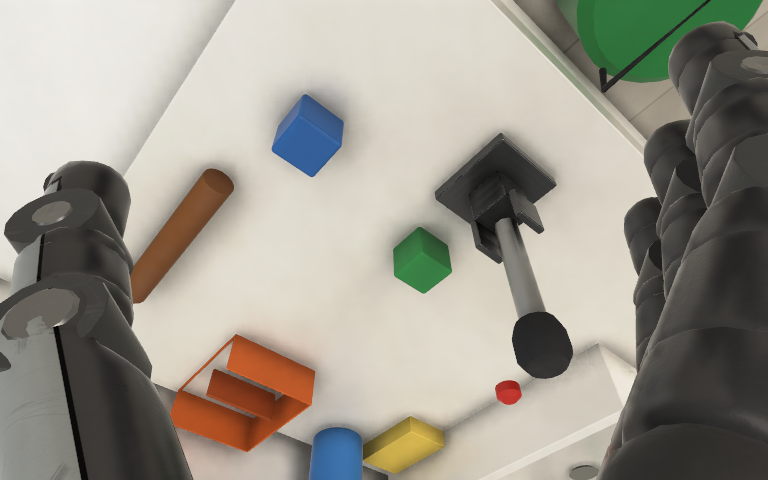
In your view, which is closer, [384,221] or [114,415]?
[114,415]

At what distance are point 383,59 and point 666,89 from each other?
132.1 cm

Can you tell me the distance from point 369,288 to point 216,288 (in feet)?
0.661

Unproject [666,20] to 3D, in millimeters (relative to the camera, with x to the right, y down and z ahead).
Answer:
(586, -455, 1086)

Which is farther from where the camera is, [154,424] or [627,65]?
[627,65]

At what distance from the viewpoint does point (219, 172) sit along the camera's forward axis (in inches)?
22.38

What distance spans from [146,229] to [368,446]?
55.8 cm

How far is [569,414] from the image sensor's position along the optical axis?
747mm

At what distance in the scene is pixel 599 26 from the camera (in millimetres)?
1092

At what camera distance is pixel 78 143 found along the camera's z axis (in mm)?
638

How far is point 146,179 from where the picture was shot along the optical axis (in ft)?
1.896

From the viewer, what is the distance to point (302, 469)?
93.6 centimetres

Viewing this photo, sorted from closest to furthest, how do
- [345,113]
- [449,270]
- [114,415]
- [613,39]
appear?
[114,415]
[345,113]
[449,270]
[613,39]

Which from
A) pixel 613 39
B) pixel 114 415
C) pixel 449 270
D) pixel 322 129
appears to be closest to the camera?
pixel 114 415

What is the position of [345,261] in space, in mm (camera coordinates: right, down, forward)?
(-49, 27, 660)

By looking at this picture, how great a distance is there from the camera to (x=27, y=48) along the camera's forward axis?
22.16 inches

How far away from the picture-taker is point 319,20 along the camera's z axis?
0.470m

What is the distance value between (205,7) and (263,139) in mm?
146

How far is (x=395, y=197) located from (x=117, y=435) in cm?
53.4

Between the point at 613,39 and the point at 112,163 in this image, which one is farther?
the point at 613,39

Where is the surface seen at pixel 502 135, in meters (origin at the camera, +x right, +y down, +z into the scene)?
(0.122, -0.108, 0.539)

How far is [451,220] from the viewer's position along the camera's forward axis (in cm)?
62.0

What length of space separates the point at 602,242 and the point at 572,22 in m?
0.761
